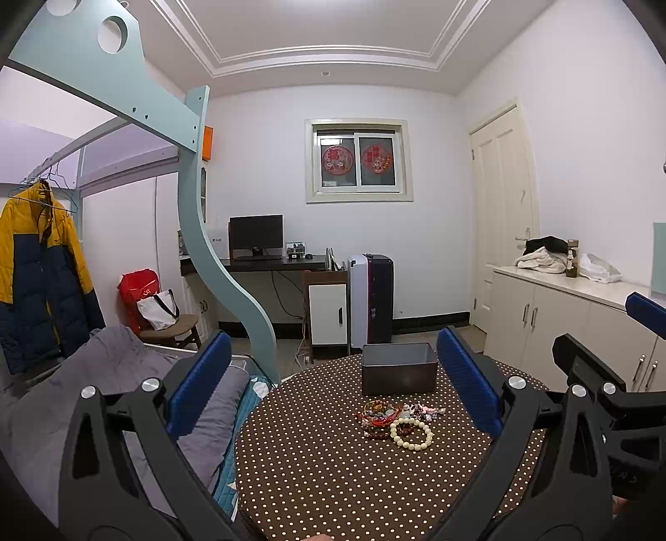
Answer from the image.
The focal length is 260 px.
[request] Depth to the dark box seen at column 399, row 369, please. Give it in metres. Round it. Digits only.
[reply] 0.4
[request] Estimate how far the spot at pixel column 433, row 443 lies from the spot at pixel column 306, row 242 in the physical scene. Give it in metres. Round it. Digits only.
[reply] 2.1
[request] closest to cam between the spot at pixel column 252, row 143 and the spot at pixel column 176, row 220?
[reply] spot at pixel column 176, row 220
